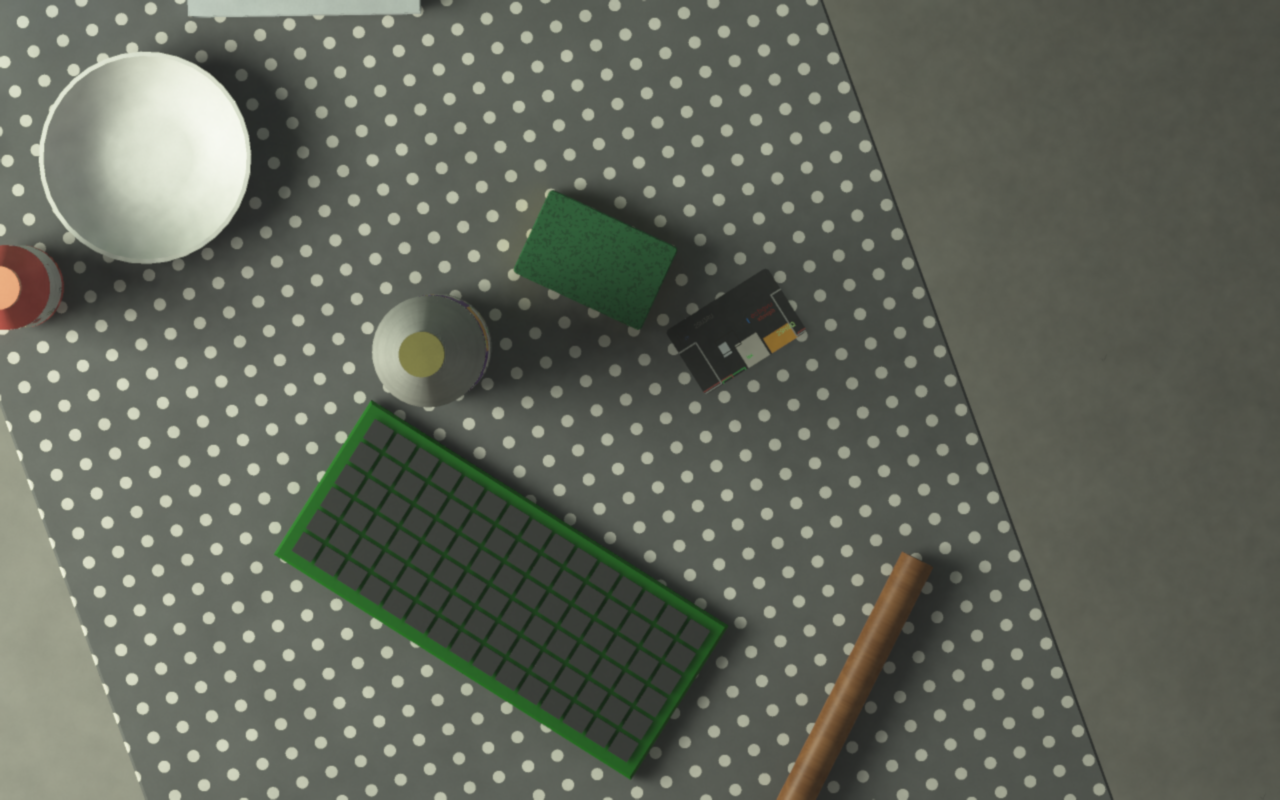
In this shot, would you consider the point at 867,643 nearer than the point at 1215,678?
Yes

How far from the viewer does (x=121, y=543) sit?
3878 millimetres

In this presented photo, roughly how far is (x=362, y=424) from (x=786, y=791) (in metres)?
0.399

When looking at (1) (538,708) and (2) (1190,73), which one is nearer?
(1) (538,708)

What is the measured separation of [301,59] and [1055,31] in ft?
2.931

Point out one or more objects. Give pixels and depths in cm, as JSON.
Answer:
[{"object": "sponge", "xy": [595, 259], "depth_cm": 384.7}, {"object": "card", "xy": [736, 331], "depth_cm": 387.3}]

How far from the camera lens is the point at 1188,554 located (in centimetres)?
454.9

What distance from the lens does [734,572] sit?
3878 millimetres

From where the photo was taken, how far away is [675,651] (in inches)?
152.07

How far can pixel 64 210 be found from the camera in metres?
3.840

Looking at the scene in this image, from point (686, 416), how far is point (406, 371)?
0.356m

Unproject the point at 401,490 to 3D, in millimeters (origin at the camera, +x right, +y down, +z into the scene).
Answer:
(-169, 64, 3860)

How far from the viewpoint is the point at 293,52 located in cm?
386.8

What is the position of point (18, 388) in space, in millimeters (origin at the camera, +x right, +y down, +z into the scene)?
(-443, -8, 3875)

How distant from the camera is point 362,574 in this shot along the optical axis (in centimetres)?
386.1

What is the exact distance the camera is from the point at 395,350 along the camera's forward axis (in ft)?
11.966

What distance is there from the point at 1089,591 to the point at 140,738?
3.268ft
